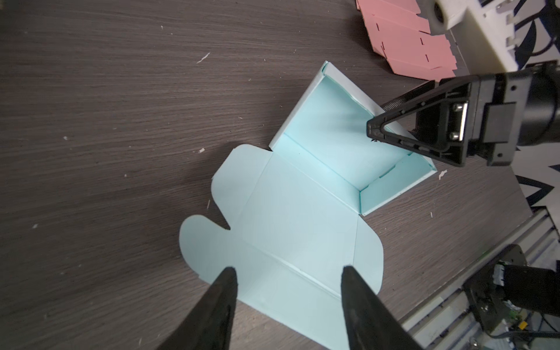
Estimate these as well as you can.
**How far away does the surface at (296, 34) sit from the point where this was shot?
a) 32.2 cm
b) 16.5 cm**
a) 32.2 cm

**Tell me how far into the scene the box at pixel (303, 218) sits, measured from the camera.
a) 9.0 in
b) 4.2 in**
a) 9.0 in

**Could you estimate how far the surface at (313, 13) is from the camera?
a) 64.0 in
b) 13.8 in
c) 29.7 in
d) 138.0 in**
b) 13.8 in

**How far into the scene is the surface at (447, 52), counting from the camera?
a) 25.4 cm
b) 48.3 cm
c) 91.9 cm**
b) 48.3 cm

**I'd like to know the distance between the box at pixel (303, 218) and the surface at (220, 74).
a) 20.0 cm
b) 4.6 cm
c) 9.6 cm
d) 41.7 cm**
a) 20.0 cm

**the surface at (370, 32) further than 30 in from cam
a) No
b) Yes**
a) No

